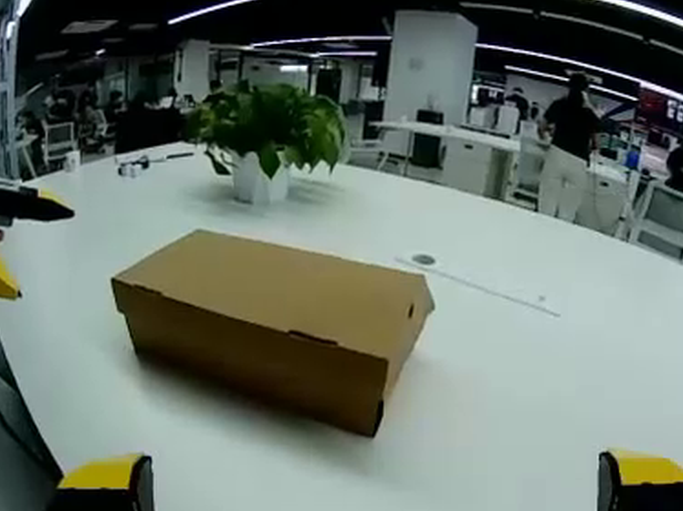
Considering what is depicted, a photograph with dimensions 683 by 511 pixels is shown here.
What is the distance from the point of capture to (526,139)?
2760mm

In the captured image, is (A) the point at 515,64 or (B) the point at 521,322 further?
(A) the point at 515,64

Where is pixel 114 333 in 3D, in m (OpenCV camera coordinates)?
(-0.287, 0.090, 0.416)

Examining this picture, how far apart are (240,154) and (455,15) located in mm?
5586

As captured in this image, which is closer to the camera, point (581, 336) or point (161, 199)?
point (581, 336)

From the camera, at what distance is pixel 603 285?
614 millimetres

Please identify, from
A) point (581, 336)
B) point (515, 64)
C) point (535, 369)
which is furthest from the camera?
point (515, 64)

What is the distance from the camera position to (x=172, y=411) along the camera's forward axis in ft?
1.039

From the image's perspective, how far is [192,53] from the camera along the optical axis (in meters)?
5.690

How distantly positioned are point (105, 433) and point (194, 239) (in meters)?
0.248

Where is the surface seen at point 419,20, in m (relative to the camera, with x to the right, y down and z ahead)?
(1.099, -3.643, 5.051)

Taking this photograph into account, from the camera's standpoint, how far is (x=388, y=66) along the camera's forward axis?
18.272 feet

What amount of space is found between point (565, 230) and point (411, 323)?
79.3 centimetres

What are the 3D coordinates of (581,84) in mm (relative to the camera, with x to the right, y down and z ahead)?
(1687, -1290, 2194)

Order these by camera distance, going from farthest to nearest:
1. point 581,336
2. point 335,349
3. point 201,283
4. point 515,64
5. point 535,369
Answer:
point 515,64 > point 581,336 > point 535,369 > point 201,283 > point 335,349

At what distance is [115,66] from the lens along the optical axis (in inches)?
203.60

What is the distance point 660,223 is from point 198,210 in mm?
2569

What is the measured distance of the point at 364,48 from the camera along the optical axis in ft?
18.622

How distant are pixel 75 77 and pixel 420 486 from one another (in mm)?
7157

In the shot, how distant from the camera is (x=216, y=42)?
18.945ft

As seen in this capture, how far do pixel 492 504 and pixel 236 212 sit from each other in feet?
2.460

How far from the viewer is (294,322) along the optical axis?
0.303 meters

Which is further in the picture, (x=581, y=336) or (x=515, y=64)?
(x=515, y=64)
